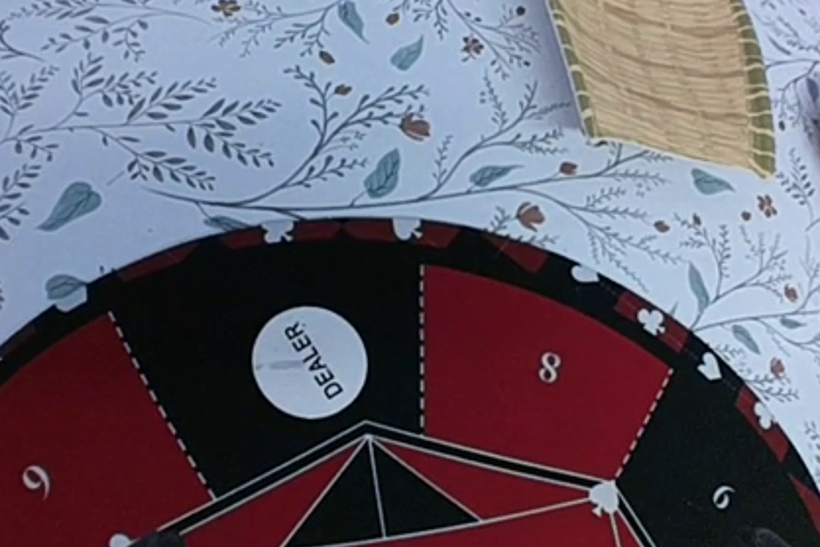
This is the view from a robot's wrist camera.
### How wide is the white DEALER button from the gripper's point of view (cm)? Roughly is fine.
About 5cm across.

